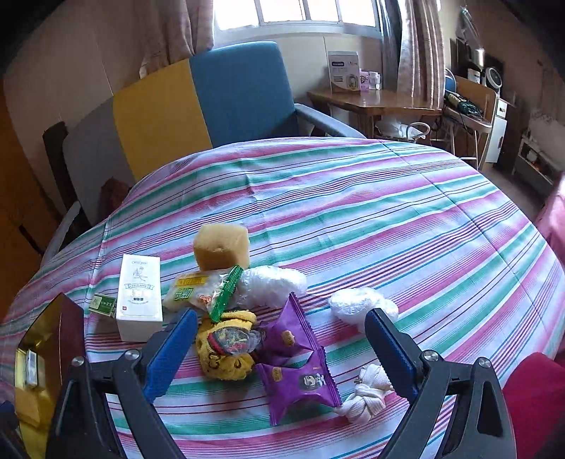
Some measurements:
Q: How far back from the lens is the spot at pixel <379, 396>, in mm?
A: Approx. 126 mm.
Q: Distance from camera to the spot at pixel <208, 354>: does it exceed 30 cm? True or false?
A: False.
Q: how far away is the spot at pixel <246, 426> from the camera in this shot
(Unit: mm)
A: Approx. 144 mm.
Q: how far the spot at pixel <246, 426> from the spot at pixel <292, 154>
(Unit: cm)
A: Approx. 44.2 cm.
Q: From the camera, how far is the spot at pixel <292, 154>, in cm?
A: Approx. 41.1 cm.
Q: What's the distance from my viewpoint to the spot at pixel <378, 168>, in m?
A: Approx. 0.375 m.
